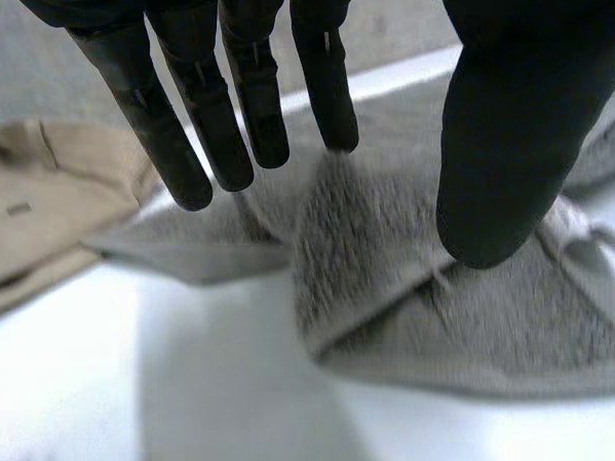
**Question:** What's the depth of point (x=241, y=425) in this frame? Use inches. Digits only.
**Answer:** 6.2

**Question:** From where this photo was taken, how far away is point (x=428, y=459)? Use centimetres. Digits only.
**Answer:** 13.7

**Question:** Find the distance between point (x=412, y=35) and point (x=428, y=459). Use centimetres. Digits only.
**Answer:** 77.3

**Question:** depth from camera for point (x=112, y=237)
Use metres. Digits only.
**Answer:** 0.288

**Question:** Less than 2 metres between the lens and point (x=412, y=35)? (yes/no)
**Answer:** yes

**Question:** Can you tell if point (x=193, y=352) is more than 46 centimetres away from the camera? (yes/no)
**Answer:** no

